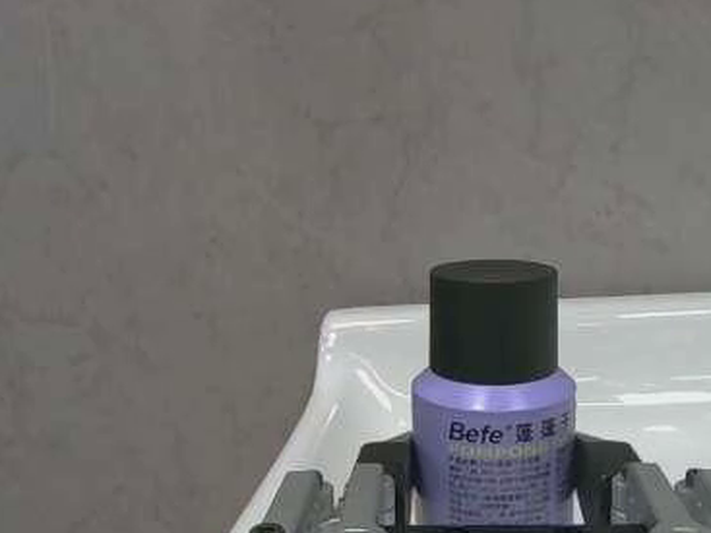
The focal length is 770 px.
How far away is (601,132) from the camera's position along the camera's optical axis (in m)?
0.38

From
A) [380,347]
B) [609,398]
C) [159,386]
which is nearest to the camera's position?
[609,398]

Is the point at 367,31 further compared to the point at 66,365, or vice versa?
the point at 66,365

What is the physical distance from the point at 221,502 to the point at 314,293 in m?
0.14

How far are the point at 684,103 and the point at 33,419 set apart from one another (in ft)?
1.34

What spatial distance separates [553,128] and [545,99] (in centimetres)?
1.5

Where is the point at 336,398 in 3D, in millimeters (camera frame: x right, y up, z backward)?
(-8, -60, -352)

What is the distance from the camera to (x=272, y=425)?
44.7 cm

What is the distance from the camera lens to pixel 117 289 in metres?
0.45

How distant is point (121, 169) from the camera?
43.2 cm

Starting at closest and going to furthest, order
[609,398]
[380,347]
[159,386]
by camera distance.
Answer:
1. [609,398]
2. [380,347]
3. [159,386]

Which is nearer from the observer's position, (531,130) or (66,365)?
(531,130)

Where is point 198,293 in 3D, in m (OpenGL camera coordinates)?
(-0.086, -0.015, -0.438)

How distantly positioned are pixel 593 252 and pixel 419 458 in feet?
0.77

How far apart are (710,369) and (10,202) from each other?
38.3 centimetres

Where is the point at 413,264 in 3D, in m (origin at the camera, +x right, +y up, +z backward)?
(0.032, 0.001, -0.412)

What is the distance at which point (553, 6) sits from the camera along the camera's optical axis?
0.37m

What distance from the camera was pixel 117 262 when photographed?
0.44m

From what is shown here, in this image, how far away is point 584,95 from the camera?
1.239 ft

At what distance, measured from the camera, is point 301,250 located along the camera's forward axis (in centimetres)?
42.2

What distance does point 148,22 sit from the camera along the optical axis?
1.356 ft

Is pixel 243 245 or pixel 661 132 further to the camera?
pixel 243 245

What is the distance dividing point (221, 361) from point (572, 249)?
20.6 centimetres
